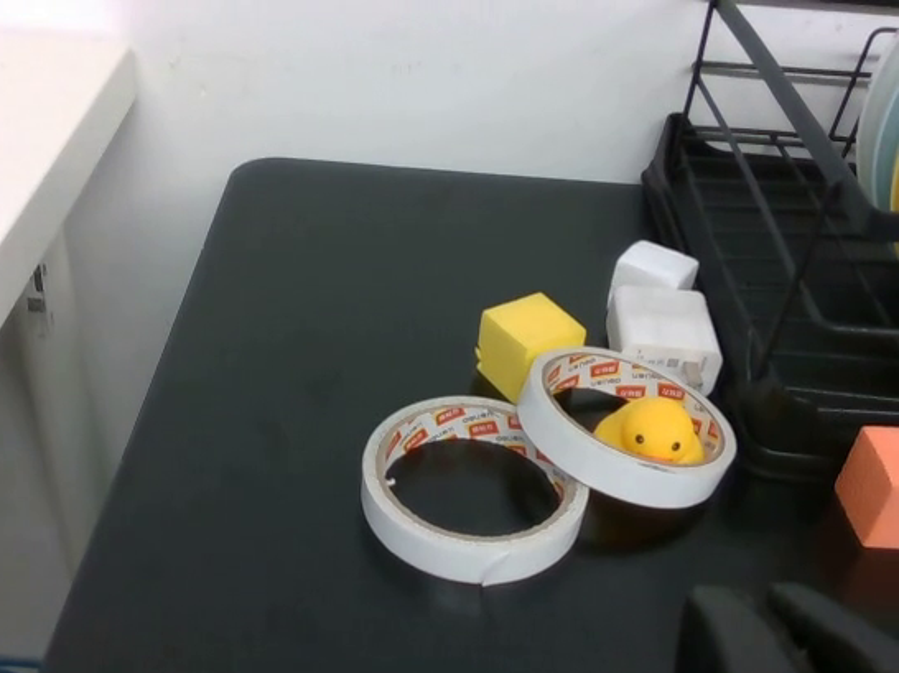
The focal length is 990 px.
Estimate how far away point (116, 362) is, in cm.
82.5
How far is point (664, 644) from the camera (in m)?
0.374
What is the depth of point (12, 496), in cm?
91.5
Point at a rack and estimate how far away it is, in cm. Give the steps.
Pixel: (802, 371)
Endpoints: (770, 55), (770, 476)
Apparent size = 476 − 55 = 421 px
True size ≈ 21.0 cm
Distance from the camera = focal length × true size ÷ apparent size = 990 × 21.0 ÷ 421 = 49.4 cm
